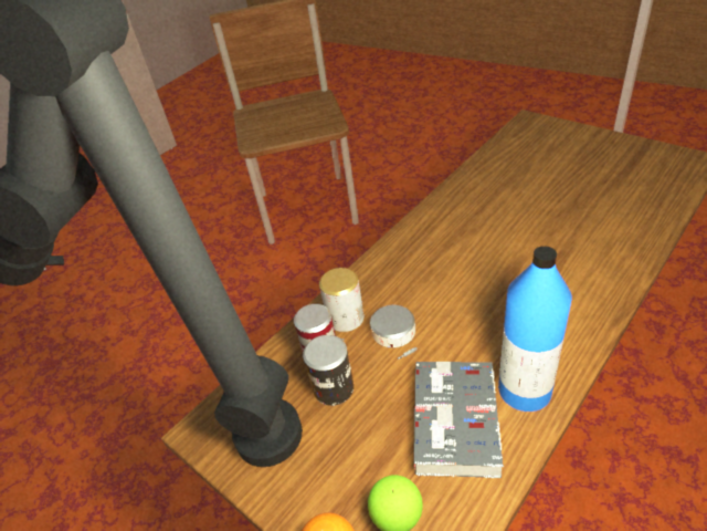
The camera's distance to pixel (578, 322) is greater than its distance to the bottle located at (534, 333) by 25.4 centimeters.
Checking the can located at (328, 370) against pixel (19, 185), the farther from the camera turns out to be the can located at (328, 370).
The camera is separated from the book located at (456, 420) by 88.7 centimeters.
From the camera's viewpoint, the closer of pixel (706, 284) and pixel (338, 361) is pixel (338, 361).
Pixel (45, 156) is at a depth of 56.2 centimeters.
